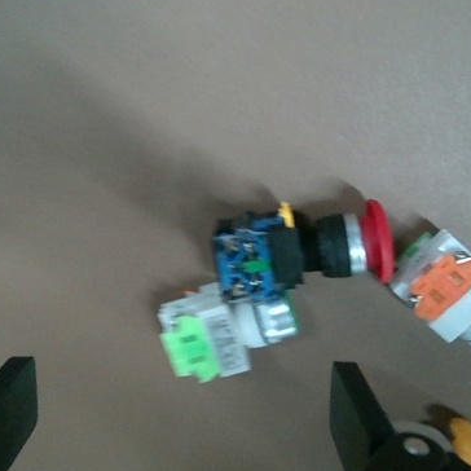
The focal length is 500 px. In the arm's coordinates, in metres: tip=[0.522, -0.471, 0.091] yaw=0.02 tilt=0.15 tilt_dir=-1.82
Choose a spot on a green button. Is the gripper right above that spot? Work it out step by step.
Green button: at (210, 338)
Where the gripper would land: (201, 291)
Offset right in the image ≈ 0.005 m
Offset up in the image ≈ -0.017 m
Image right, in the arm's axes = (cos(yaw), sin(yaw)) = (cos(0.02), sin(0.02)) = (1.000, 0.020)
Image up, in the arm's axes = (-sin(yaw), cos(yaw)) = (-0.020, 1.000)
Move = offset right × image right + offset up × image up = 0.005 × (1.000, 0.020) + (-0.017) × (-0.020, 1.000) = (0.005, -0.017) m
Target = tip + move = (0.522, -0.471) + (0.005, -0.017) = (0.527, -0.488) m
Distance to move = √(0.005² + (-0.017)²) = 0.018 m
Lined up (within 0.02 m)? 0.018 < 0.02, so yes
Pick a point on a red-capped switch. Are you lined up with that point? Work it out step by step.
Red-capped switch: at (309, 252)
Where the gripper would land: (201, 291)
Offset right in the image ≈ 0.049 m
Offset up in the image ≈ 0.024 m
Image right, in the arm's axes = (cos(yaw), sin(yaw)) = (cos(0.02), sin(0.02)) = (1.000, 0.020)
Image up, in the arm's axes = (-sin(yaw), cos(yaw)) = (-0.020, 1.000)
Move = offset right × image right + offset up × image up = 0.049 × (1.000, 0.020) + 0.024 × (-0.020, 1.000) = (0.049, 0.025) m
Target = tip + move = (0.522, -0.471) + (0.049, 0.025) = (0.571, -0.446) m
Distance to move = √(0.049² + 0.025²) = 0.055 m
Lined up (within 0.02 m)? 0.055 ≥ 0.02, so no
